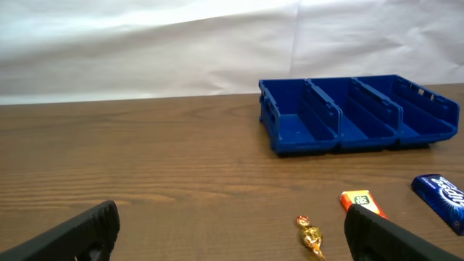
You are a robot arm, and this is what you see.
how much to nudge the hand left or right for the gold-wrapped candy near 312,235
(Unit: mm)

right by 86

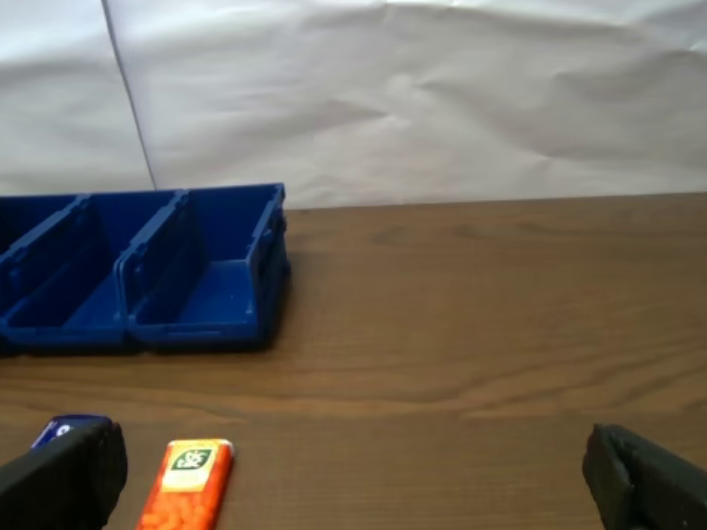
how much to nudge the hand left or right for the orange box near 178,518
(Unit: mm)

left by 94

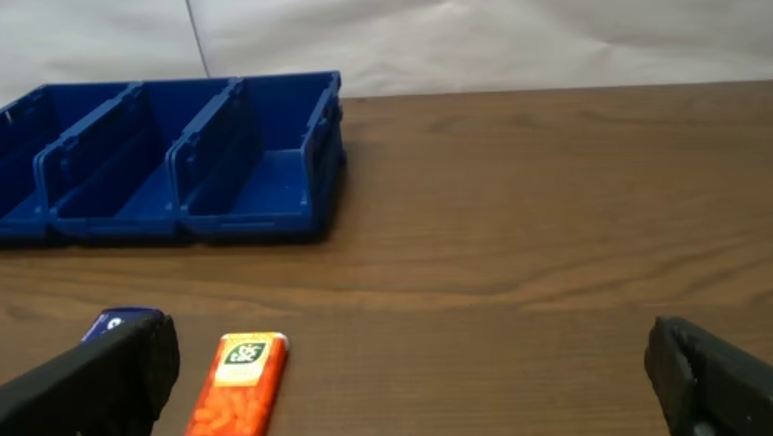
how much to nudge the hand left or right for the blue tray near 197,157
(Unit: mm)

left by 168

